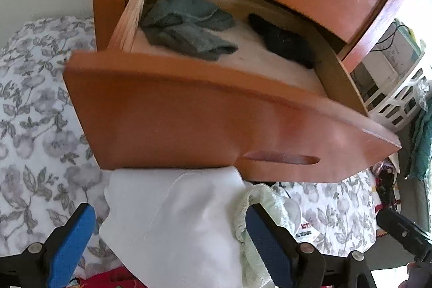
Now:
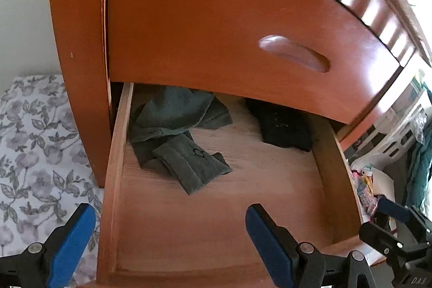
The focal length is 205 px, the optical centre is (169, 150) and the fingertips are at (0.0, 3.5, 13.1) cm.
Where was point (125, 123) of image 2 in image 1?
out of view
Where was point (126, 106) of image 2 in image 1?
out of view
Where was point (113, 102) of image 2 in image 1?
out of view
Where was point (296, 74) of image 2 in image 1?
out of view
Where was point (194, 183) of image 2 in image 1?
[202, 43]
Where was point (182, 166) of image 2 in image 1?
[191, 34]
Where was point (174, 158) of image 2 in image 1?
[183, 30]
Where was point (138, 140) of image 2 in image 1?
[149, 22]
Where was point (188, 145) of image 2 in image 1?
[196, 28]
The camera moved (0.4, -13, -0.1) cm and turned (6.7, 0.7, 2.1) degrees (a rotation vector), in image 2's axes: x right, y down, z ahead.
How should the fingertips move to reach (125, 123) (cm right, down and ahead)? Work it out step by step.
In image 1: out of view, so can't triangulate
Estimated depth: about 23.3 cm
Right of the camera = (x - centre x) * depth / focal length = (125 - 169) * 23.3 / 205 = -5.0 cm
Down from the camera = (y - centre y) * depth / focal length = (123 - 150) * 23.3 / 205 = -3.1 cm
From the fingertips = (right, down, depth) - fingertips = (-5.0, -3.1, 23.3) - (0.0, 3.5, 13.1) = (-5.0, -6.6, 10.2) cm
Between the fingers? no
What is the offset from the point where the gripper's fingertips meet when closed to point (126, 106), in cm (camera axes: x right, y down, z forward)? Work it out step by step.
In image 1: out of view, so can't triangulate
Estimated depth: about 22.6 cm
Right of the camera: about -4.8 cm
Down from the camera: about -5.0 cm
From the fingertips = (right, down, depth) - fingertips = (-4.8, -5.0, 22.6) - (0.0, 3.5, 13.1) = (-4.8, -8.5, 9.5) cm
Between the fingers? no
